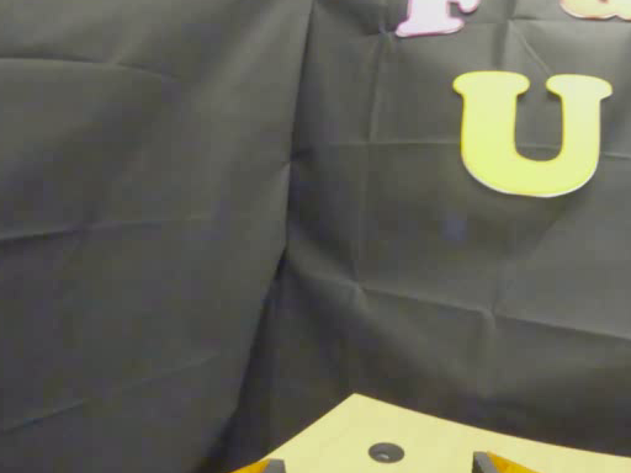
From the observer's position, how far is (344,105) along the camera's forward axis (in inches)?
49.35

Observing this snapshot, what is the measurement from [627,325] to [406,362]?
616 mm

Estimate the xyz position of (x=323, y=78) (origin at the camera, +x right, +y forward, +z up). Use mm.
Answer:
(9, 1332, 654)

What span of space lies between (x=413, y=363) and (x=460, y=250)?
38.5 cm

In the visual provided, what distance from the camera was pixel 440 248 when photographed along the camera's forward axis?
98.8 cm

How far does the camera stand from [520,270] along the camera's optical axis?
838mm

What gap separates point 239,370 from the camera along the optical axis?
1.345 meters

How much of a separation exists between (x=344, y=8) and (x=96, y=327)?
1455 millimetres

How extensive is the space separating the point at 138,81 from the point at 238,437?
1.440 m

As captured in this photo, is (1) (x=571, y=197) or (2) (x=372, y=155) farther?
(2) (x=372, y=155)

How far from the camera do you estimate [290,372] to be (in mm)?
1391

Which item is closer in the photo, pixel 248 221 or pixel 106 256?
pixel 106 256

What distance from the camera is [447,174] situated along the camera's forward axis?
984 mm

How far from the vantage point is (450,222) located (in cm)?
97.3

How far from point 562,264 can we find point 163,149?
1105mm

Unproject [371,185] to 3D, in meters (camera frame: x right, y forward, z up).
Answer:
(0.162, 1.155, 0.174)

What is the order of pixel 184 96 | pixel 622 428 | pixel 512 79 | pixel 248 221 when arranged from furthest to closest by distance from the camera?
pixel 248 221 > pixel 184 96 > pixel 512 79 > pixel 622 428

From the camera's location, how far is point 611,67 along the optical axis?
688 millimetres

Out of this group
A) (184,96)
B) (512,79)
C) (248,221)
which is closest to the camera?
(512,79)

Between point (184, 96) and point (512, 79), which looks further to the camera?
point (184, 96)

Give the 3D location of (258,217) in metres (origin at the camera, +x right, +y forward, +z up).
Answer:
(-0.203, 1.388, 0.079)

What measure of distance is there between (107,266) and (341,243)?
69.8 centimetres

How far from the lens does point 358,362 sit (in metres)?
1.164
